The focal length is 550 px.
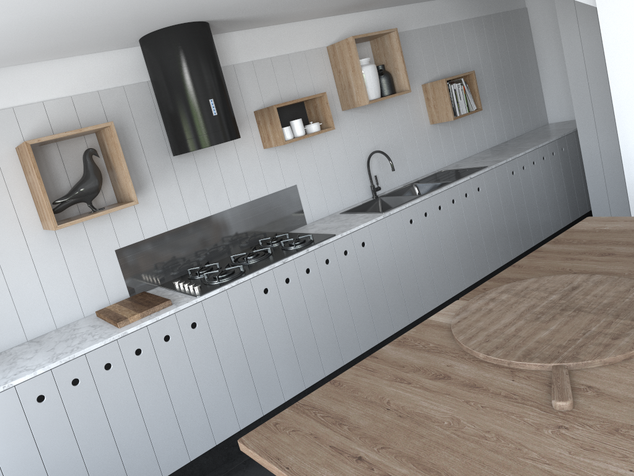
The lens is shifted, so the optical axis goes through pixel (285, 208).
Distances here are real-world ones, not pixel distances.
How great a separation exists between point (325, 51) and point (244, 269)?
1.85m

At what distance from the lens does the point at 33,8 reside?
2046mm

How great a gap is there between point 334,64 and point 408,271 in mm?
1599

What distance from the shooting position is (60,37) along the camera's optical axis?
2.56 meters

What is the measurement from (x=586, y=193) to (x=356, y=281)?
9.32ft

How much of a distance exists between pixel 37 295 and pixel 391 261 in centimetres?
213

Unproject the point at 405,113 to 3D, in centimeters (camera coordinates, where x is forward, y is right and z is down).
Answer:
(450, 98, -78)

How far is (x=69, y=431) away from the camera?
2458 millimetres

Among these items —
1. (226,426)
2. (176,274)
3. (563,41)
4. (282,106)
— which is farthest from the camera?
(563,41)

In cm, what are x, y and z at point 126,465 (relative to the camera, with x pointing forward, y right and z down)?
(260, -75, 122)

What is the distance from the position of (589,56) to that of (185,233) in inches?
136

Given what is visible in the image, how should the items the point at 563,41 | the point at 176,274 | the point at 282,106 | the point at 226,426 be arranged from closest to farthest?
the point at 226,426 → the point at 176,274 → the point at 282,106 → the point at 563,41

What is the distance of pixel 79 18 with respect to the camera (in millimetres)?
2340

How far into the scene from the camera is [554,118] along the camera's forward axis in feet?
18.4

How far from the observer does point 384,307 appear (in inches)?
140

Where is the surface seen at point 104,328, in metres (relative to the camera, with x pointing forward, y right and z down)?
(2.73, -0.90, 0.60)

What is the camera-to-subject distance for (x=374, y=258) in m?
3.51

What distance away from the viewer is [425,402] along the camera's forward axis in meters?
1.37

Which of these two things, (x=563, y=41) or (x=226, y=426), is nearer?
(x=226, y=426)

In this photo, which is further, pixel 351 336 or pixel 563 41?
pixel 563 41

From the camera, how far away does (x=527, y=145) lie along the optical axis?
471 cm

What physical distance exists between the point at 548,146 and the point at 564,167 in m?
0.30

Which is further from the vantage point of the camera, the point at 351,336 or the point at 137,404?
the point at 351,336
